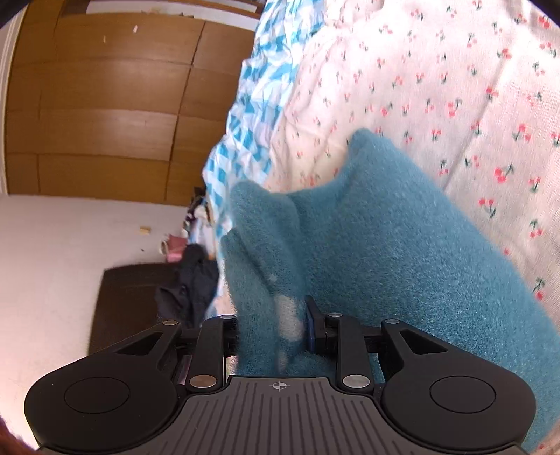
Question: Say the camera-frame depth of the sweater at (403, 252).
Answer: ~126 millimeters

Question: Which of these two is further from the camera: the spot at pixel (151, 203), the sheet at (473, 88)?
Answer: the spot at pixel (151, 203)

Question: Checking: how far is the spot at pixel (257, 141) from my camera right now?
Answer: ~610 millimeters

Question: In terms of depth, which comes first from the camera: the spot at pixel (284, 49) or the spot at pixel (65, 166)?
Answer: the spot at pixel (284, 49)

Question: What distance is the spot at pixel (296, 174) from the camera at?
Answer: ~381 millimeters

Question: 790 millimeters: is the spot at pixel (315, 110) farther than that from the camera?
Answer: no

